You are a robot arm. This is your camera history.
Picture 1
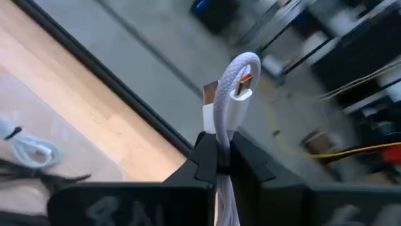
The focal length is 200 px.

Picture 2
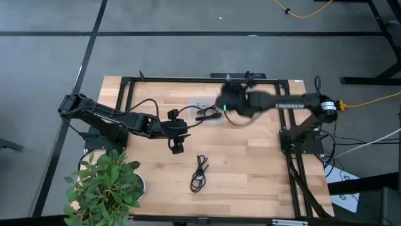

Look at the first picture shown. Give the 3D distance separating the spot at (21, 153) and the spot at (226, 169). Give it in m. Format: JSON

{"answer_m": 0.31}

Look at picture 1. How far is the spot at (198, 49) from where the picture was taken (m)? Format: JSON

{"answer_m": 2.38}

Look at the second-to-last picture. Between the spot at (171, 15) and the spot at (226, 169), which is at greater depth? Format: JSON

{"answer": "spot at (171, 15)"}

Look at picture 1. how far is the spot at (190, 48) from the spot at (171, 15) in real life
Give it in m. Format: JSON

{"answer_m": 0.55}

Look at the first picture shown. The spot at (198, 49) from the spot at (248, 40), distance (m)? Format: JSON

{"answer_m": 0.76}

